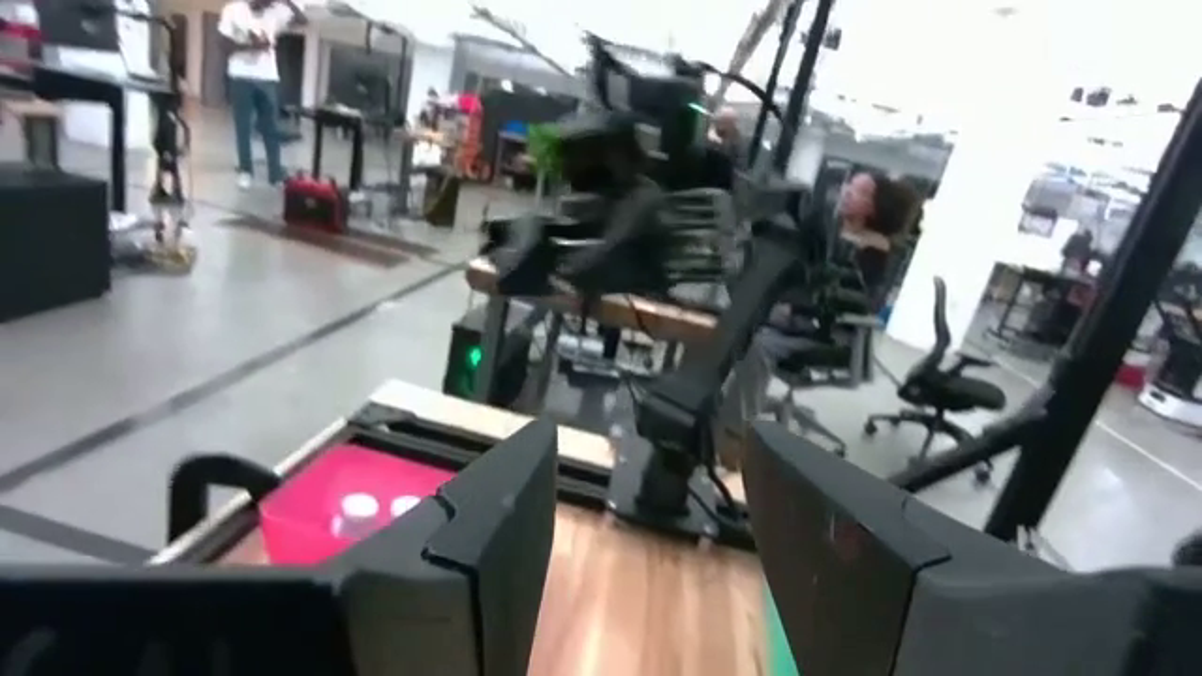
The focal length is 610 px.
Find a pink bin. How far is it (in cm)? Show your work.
Position in the image: (352, 470)
Endpoints: (265, 542), (404, 459)
Span in pixels = √((404 − 265)² + (542 − 459)²) = 162 px
True span ≈ 14.0 cm
Distance from the camera = focal length × true span ÷ span in pixels = 610 × 14.0 ÷ 162 = 52.7 cm
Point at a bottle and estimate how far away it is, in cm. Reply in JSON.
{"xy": [357, 515], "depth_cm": 50.4}
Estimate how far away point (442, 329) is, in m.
3.65
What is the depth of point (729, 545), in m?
0.69
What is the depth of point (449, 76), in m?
4.93
